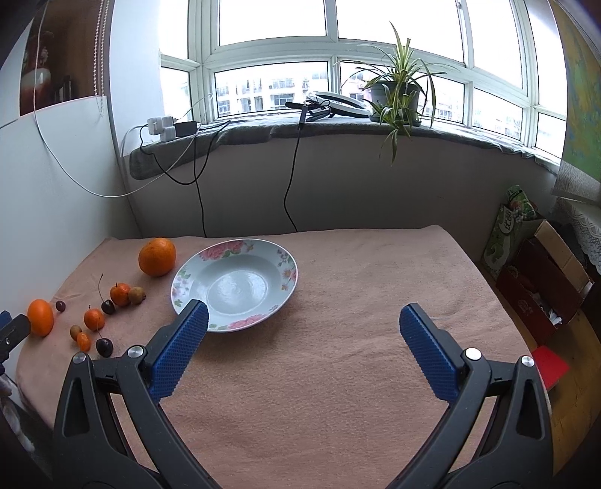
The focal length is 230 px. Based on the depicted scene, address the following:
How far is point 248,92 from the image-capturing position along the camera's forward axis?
3.562 feet

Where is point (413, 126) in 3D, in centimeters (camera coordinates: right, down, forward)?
(27.6, -27.4, 47.5)

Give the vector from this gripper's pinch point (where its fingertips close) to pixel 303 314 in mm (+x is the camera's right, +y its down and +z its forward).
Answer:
(1, 58, 148)

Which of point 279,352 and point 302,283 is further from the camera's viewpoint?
point 302,283

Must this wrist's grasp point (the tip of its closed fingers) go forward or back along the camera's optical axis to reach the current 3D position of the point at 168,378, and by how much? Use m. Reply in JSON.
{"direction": "back", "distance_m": 0.065}

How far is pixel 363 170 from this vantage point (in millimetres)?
513

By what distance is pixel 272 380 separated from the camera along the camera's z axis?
0.200m

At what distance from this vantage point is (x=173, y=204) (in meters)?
0.550

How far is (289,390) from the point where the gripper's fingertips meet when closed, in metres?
0.128

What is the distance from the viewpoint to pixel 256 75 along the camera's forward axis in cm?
102.3

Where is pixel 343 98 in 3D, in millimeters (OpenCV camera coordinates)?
(166, -559, 804)

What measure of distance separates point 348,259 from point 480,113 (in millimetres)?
1553

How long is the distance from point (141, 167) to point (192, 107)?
0.733 metres

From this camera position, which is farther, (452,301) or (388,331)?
(452,301)

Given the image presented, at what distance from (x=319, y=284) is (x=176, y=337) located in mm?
258

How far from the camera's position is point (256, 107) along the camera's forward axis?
1142 millimetres

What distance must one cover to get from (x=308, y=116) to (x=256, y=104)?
2.701ft

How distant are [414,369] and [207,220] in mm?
553

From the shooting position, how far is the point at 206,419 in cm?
15.7

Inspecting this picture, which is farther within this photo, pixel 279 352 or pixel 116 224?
pixel 116 224

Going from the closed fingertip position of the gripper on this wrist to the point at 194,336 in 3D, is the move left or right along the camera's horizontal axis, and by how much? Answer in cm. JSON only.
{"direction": "left", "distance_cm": 5.0}

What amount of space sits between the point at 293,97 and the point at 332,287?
116.1 centimetres

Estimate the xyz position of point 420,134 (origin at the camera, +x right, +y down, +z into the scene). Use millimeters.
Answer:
(283, -247, 462)

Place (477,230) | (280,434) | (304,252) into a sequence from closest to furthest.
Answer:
1. (280,434)
2. (304,252)
3. (477,230)

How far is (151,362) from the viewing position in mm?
60

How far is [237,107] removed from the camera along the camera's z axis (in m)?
1.134

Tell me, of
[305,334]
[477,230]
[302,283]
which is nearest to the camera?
[305,334]
